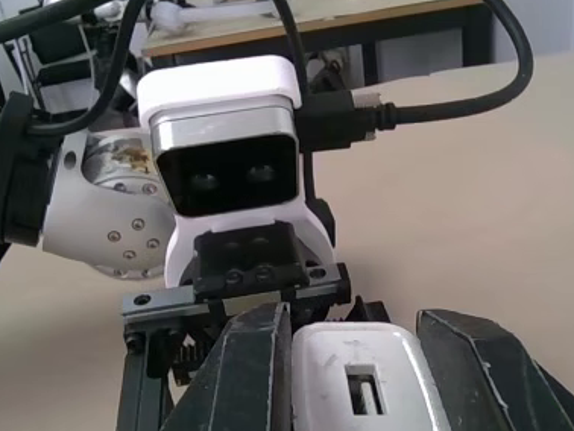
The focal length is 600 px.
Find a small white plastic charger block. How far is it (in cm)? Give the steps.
Position in the image: (217, 82)
Opposite edges: (138, 97), (295, 79)
Size in pixels = √((295 − 138)² + (97 − 79)²) = 158 px
Actual size ≈ 4.6 cm
Depth = focal length × actual size / size in pixels = 600 × 4.6 / 158 = 17.5 cm
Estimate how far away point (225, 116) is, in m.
0.173
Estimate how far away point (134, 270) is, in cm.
27.2
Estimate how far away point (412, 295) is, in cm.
31.2
